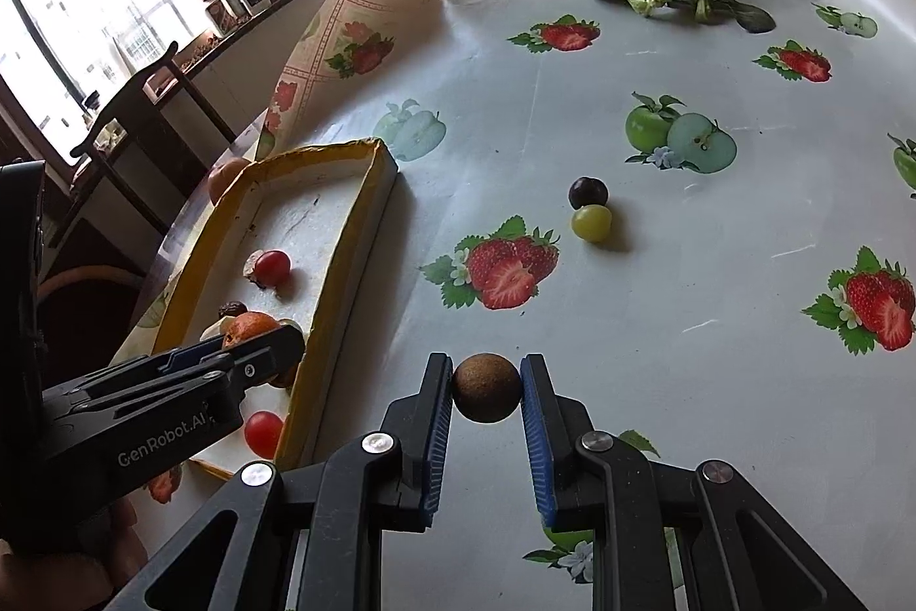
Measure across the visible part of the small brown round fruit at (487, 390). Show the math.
Physical span: about 2.0 cm
Edge pixels: (487, 353), (487, 422)
Span in the image = 422 - 353 = 69 px
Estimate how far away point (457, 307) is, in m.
0.258
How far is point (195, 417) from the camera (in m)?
0.089
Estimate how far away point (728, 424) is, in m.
0.161
